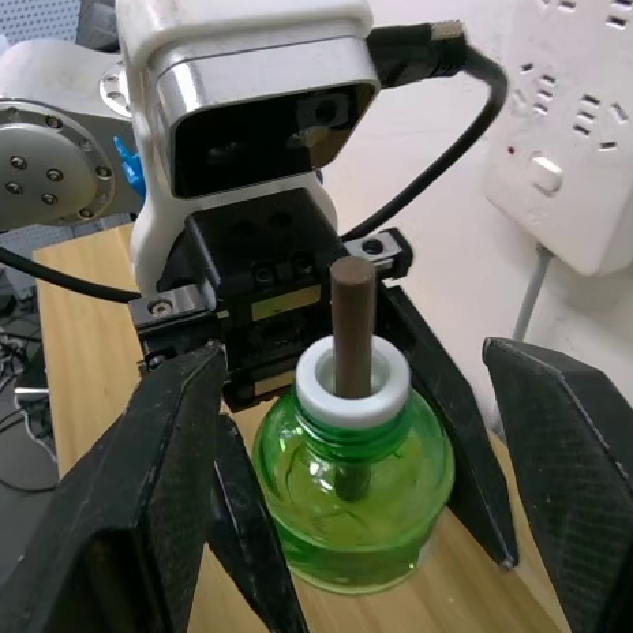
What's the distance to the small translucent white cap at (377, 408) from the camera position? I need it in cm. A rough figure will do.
10 cm.
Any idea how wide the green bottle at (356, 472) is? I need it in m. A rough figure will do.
0.04 m.
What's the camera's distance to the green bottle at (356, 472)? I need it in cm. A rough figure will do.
11 cm.
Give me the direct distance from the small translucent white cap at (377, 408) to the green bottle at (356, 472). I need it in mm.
18 mm.
